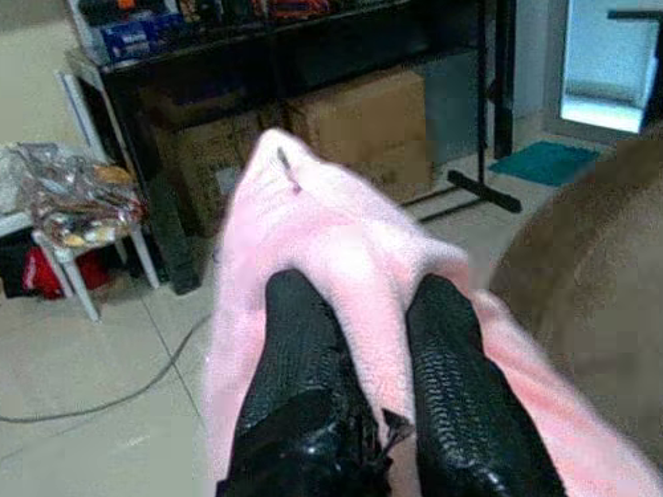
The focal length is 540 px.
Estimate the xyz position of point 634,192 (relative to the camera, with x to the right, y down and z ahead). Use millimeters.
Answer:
(266, -49, 479)

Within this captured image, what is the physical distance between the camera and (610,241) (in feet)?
1.544

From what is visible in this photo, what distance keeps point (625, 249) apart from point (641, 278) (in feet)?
0.091

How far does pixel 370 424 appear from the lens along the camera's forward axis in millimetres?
61

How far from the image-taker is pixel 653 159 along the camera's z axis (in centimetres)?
49.1

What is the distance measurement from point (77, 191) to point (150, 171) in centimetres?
19.3

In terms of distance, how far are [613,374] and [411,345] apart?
47.7 centimetres

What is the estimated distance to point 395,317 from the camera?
7.0 centimetres

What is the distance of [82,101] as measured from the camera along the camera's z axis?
1.633 m

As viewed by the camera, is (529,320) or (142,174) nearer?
(529,320)

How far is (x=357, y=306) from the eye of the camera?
7.1 cm

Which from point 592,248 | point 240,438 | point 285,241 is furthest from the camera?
point 592,248

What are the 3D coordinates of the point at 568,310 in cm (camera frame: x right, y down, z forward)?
(20.4, 5.4, 47.1)

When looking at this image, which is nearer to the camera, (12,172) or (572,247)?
(572,247)

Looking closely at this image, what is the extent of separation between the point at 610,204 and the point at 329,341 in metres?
0.485

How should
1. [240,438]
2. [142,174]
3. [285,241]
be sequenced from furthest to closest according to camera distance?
[142,174] > [285,241] > [240,438]

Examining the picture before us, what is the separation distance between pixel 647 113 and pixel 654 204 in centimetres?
51.2

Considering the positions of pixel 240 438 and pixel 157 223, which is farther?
pixel 157 223

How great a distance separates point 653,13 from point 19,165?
155.2 cm

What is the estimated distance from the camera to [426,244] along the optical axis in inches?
3.65

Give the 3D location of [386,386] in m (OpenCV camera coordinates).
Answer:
(0.006, 0.016, 0.064)

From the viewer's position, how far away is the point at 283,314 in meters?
0.076

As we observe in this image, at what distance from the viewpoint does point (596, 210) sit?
1.596 ft
